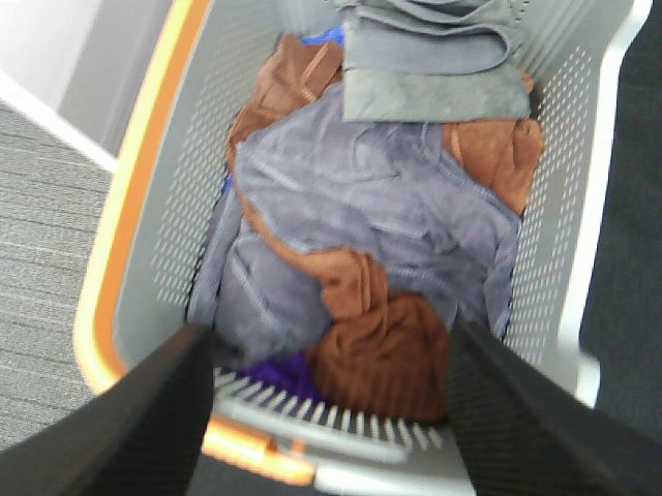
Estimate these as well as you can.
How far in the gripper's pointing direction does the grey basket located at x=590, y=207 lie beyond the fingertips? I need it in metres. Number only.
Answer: 0.175
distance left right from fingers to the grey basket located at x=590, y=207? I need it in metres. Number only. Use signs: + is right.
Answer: 0.152
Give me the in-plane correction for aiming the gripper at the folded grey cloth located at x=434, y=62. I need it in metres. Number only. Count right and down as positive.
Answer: 0.095, -0.047
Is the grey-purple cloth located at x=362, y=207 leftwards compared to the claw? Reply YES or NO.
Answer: NO
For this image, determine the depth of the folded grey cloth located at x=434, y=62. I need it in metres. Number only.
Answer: 0.438
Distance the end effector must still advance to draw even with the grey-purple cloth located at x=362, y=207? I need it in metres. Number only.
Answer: 0.296
